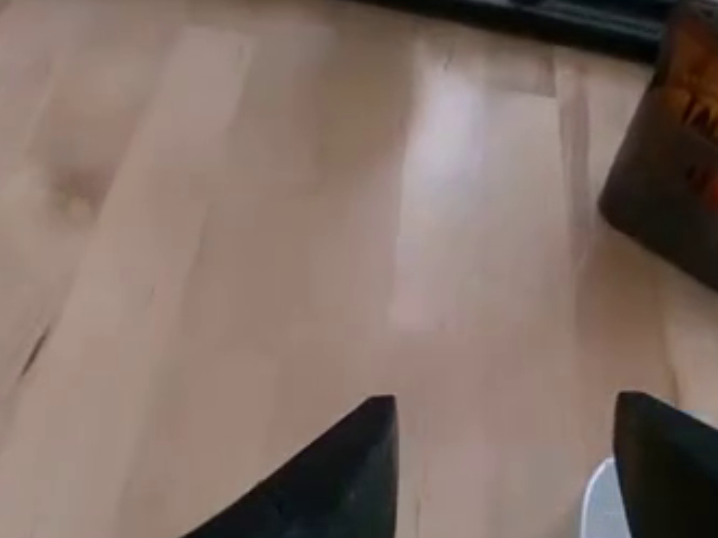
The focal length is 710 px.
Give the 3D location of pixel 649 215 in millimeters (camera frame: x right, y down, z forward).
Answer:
(156, -29, 366)

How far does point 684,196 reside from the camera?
345 millimetres

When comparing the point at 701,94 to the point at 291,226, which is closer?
the point at 701,94

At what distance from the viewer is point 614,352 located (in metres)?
0.337

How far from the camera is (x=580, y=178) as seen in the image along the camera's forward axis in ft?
1.347

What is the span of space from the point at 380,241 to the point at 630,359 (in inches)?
5.45

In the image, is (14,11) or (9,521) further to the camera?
(14,11)

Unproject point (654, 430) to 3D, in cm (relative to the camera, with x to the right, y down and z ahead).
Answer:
(3.8, 2.1, 8.7)

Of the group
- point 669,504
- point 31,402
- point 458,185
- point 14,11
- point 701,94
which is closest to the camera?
point 669,504

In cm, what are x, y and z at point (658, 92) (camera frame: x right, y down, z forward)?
(14.4, -8.5, 33.1)

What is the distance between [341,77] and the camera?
43.7cm

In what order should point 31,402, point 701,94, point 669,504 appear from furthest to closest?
point 701,94
point 31,402
point 669,504

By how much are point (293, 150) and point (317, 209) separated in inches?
1.71

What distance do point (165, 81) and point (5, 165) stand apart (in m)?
0.099

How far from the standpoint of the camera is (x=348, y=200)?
377 mm

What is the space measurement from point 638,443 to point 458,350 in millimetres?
239

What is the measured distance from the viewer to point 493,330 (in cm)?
33.7

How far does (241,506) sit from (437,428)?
24.1 centimetres

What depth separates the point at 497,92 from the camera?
0.450 meters

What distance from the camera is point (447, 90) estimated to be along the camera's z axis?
44.4cm

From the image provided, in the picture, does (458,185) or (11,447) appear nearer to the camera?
(11,447)

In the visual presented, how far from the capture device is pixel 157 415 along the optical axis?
11.50 inches

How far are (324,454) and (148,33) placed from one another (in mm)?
406
